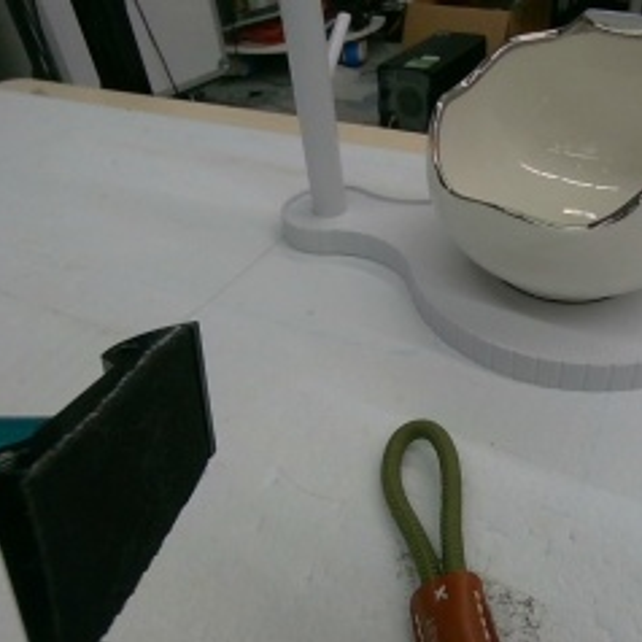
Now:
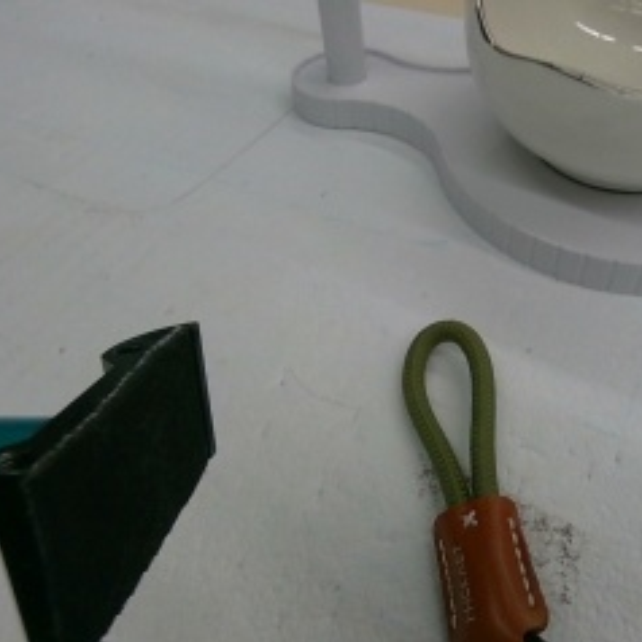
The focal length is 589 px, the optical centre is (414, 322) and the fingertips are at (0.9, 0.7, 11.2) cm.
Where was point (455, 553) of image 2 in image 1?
[428, 625]
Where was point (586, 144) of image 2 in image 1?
[529, 266]
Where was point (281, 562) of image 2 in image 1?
out of view
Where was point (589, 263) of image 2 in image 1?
[541, 364]
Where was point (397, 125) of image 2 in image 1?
[374, 250]
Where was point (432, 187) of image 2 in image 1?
[405, 302]
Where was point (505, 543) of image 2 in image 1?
[471, 613]
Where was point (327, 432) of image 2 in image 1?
[315, 524]
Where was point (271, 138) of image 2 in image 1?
[263, 264]
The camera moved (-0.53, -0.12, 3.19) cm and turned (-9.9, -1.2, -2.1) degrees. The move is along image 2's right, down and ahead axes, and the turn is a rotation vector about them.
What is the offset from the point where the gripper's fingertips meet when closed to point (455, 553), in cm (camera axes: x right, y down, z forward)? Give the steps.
Same point in image 1: (428, 625)
Lens distortion: small
With the camera's turn undone = (428, 625) rotated by (9.9, 1.2, 2.1) degrees = (430, 506)
Shift in y = 506 - 553 = -47 px
Pixels from centre = 506 - 322 = 184 px
Depth = (focal length * move down - pixels from centre * move ahead) / shift = (589 * (-0.12) - 184 * 3.19) / (-47) = (-70.68 - 586.96) / (-47) = -657.64 / (-47) = 14.0 cm
Right of the camera = (x - centre x) * depth / focal length = (455 - 414) * 14.0 / 589 = 1.0 cm
Down from the camera = (y - centre y) * depth / focal length = (553 - 322) * 14.0 / 589 = 5.5 cm
From the fingertips = (right, down, depth) - fingertips = (1.0, 5.5, 14.0) - (0.9, 0.7, 11.2) = (0.1, 4.8, 2.8) cm
Between the fingers? no
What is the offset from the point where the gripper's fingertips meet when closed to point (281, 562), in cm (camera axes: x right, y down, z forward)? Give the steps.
Same point in image 1: out of view, so can't triangulate
Depth by eye ≈ 15.6 cm
Right of the camera = (x - centre x) * depth / focal length = (281 - 414) * 15.6 / 589 = -3.5 cm
Down from the camera = (y - centre y) * depth / focal length = (562 - 322) * 15.6 / 589 = 6.4 cm
From the fingertips = (right, down, depth) - fingertips = (-3.5, 6.4, 15.6) - (0.9, 0.7, 11.2) = (-4.4, 5.7, 4.4) cm
Between the fingers? no
